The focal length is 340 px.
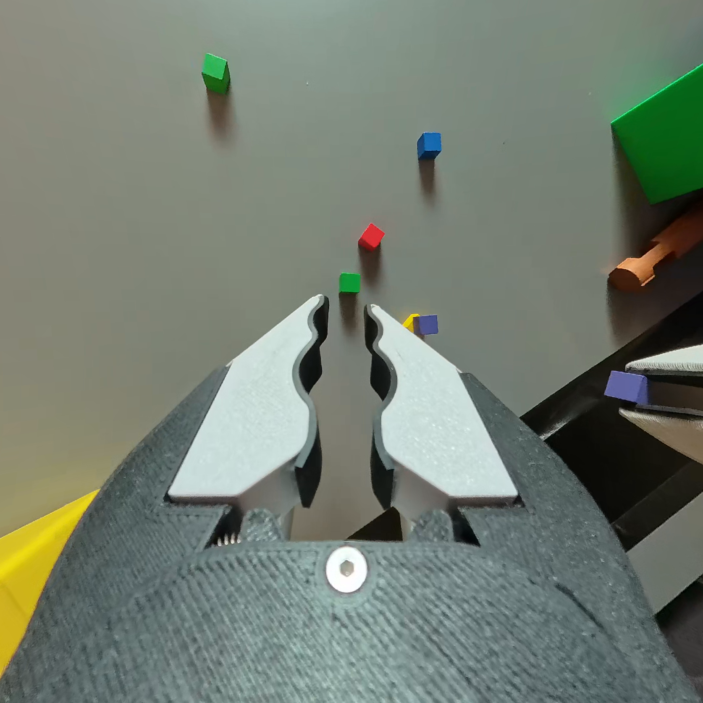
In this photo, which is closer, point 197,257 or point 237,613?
point 237,613

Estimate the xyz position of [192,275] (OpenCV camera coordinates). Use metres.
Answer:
(-0.083, -0.040, 0.175)

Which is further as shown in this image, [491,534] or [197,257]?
[197,257]

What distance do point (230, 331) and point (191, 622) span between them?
0.490 ft

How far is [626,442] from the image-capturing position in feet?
0.76

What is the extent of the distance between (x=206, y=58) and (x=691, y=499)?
40.7 cm

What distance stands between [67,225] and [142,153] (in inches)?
2.01

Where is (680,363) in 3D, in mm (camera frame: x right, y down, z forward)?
(110, 4, 113)

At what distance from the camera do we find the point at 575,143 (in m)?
0.21

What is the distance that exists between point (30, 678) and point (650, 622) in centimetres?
8.4

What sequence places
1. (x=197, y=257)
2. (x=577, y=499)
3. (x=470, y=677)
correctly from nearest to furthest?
(x=470, y=677) < (x=577, y=499) < (x=197, y=257)

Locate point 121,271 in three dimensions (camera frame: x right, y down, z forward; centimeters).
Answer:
(-11.6, -4.1, 16.9)

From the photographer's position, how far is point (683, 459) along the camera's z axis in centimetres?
24.0

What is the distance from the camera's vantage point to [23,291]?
16.2 centimetres

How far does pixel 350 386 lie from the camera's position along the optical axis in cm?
19.5

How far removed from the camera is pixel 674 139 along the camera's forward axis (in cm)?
19.0

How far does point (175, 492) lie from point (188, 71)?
8.03 inches

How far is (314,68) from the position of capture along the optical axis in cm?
17.7

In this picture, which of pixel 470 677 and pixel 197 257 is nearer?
pixel 470 677

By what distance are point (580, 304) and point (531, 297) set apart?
0.118ft

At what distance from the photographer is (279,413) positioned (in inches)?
3.24

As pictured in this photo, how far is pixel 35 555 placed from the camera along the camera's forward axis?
11.4 centimetres

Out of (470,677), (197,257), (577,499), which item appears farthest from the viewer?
(197,257)
